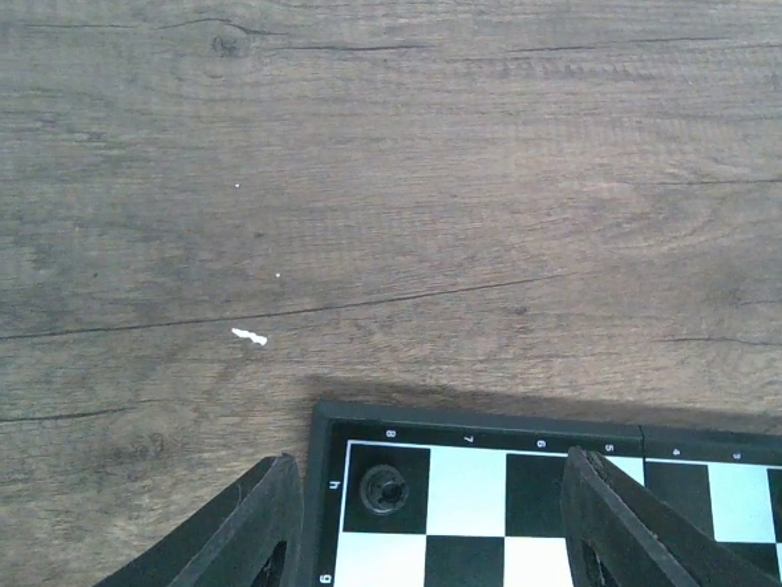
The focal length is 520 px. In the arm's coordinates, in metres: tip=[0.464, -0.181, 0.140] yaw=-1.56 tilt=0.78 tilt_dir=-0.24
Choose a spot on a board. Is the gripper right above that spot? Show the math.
Board: pixel (473, 537)
Where the gripper would land: (365, 474)
Gap right in the image ≈ 0.043 m
Gap up in the image ≈ -0.023 m
Image right, in the arm's axes = (cos(yaw), sin(yaw)) = (cos(-1.56), sin(-1.56)) = (0.011, -1.000)
Image up, in the arm's axes = (-sin(yaw), cos(yaw)) = (1.000, 0.011)
Move = gap right × image right + gap up × image up = 0.043 × (0.011, -1.000) + (-0.023) × (1.000, 0.011) = (-0.023, -0.043) m
New position = tip + move = (0.464, -0.181) + (-0.023, -0.043) = (0.441, -0.224) m
Distance to move = √((-0.023)² + (-0.043)²) = 0.049 m
Lined up (within 0.02 m)? 0.049 ≥ 0.02, so no
